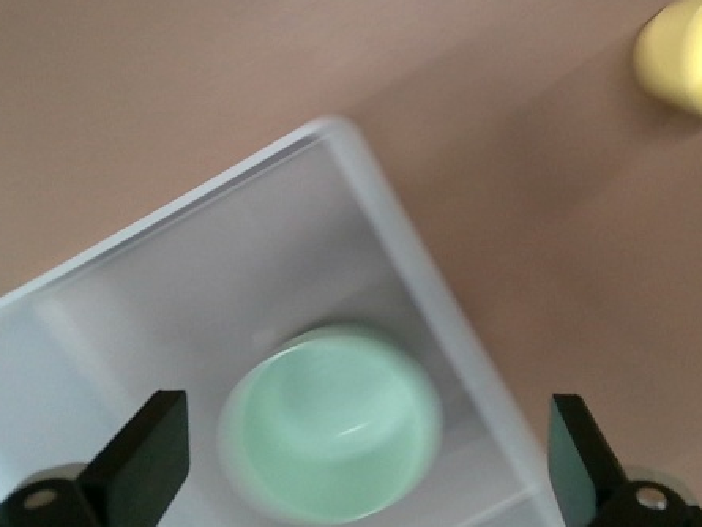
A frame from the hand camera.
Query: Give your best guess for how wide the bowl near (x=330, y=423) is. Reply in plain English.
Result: Around 15.6 cm across.
